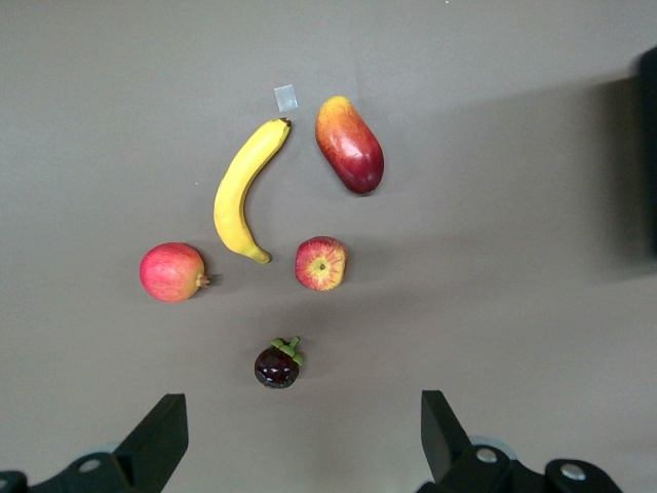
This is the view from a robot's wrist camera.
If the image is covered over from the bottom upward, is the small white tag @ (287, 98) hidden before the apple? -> No.
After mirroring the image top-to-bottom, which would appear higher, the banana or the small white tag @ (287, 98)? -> The banana.
